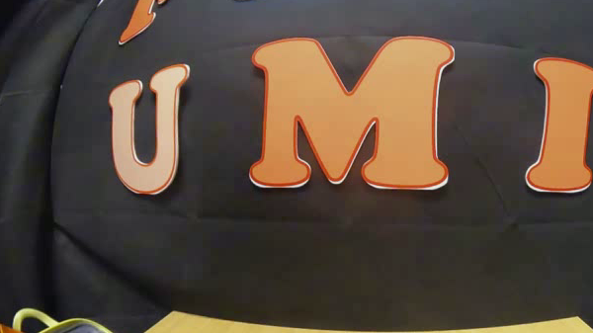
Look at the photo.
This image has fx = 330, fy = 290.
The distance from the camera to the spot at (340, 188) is 22.5 inches.
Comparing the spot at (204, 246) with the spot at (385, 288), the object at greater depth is the spot at (204, 246).
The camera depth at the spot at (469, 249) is 20.4 inches.
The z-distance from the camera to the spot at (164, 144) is 26.1 inches.
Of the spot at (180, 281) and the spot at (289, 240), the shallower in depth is the spot at (289, 240).
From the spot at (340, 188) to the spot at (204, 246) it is 13.5 inches.
